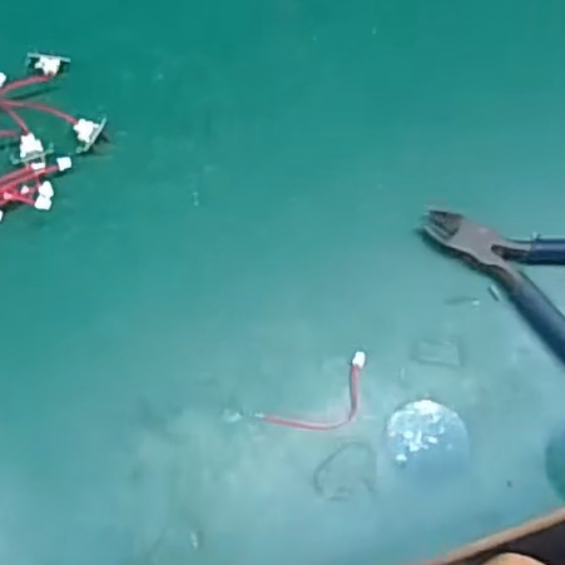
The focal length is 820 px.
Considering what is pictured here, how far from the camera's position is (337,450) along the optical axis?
290 mm

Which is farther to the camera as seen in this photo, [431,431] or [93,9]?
[93,9]

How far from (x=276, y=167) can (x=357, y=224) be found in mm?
39

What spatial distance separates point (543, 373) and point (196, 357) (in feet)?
0.405

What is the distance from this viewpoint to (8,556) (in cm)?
26.7

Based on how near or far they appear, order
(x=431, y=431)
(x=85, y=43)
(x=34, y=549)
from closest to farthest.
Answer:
1. (x=34, y=549)
2. (x=431, y=431)
3. (x=85, y=43)

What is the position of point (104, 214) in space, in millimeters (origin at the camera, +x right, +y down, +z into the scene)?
(-68, -26, 305)

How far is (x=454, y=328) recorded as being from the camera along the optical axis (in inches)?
12.14

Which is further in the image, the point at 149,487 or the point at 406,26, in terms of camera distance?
the point at 406,26

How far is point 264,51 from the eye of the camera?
1.110 ft

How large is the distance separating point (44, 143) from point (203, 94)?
0.068m

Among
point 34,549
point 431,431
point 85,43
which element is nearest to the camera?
point 34,549

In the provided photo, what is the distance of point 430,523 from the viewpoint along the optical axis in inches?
11.42

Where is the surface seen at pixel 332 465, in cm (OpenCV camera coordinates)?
(1.6, 6.1, 28.9)

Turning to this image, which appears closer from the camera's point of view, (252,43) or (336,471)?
(336,471)

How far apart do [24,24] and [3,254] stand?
10.2 cm

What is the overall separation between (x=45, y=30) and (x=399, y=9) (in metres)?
0.150

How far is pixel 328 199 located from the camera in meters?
0.320

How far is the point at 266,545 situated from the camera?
0.280 m

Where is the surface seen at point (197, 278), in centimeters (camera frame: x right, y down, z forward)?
(-3.2, -0.2, 30.3)

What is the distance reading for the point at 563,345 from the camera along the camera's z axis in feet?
1.016

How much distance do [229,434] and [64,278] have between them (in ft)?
0.268

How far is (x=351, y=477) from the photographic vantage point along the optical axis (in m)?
0.289
